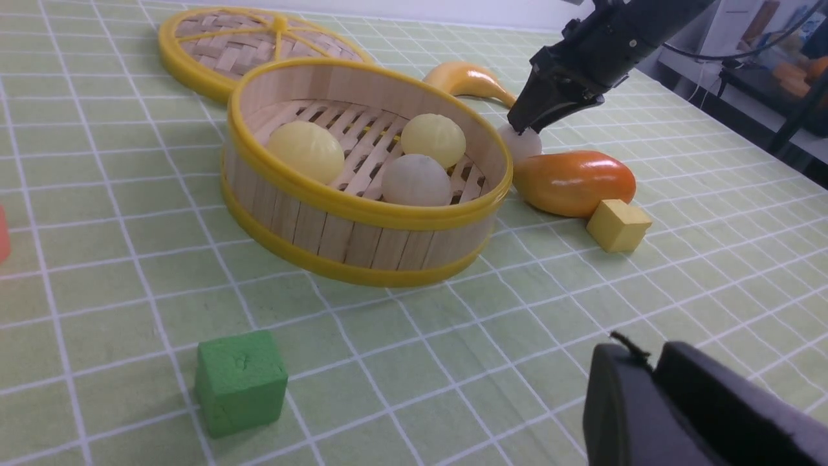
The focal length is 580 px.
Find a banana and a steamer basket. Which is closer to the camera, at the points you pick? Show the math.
Banana: at (461, 78), depth ≈ 67.3 cm
Steamer basket: at (369, 241), depth ≈ 37.6 cm
Comparison: 37.6 < 67.3
Answer: steamer basket
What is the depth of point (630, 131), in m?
0.77
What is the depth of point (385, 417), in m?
0.32
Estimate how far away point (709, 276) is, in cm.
54.1
